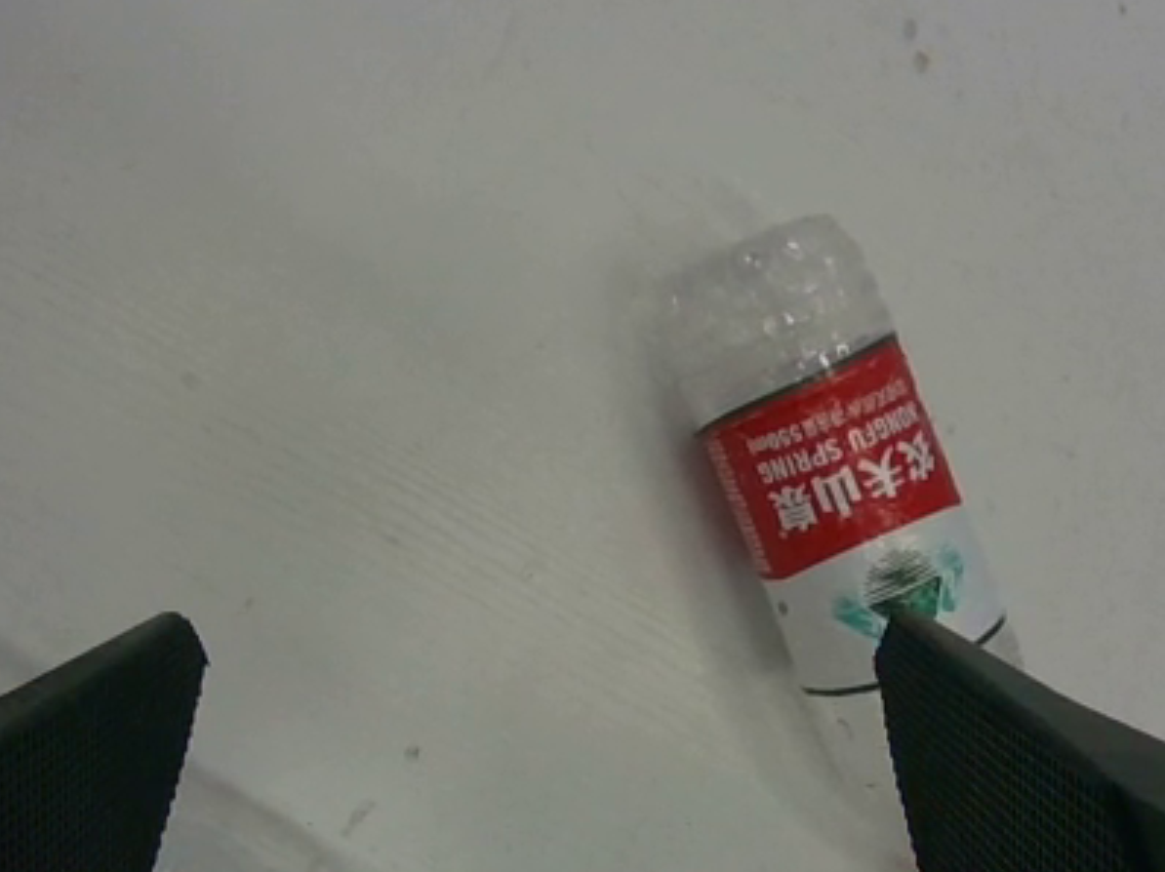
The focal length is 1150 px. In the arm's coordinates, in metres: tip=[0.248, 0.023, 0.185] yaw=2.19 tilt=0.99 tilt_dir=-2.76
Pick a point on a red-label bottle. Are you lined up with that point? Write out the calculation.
Red-label bottle: pixel (832, 481)
Going straight down, the gripper lands at: (334, 659)
Error right in the image ≈ 0.121 m
Error up in the image ≈ 0.048 m
Image right, in the arm's axes = (cos(yaw), sin(yaw)) = (cos(2.19), sin(2.19)) = (-0.580, 0.814)
Image up, in the arm's axes = (-sin(yaw), cos(yaw)) = (-0.814, -0.580)
Move = error right * image right + error up * image up = 0.121 * (-0.580, 0.814) + 0.048 * (-0.814, -0.580) = (-0.109, 0.071) m
New position = tip + move = (0.248, 0.023) + (-0.109, 0.071) = (0.139, 0.094) m
Distance to move = sqrt((-0.109)^2 + 0.071^2) = 0.130 m
Lined up (within 0.02 m)? 0.130 >= 0.02, so no
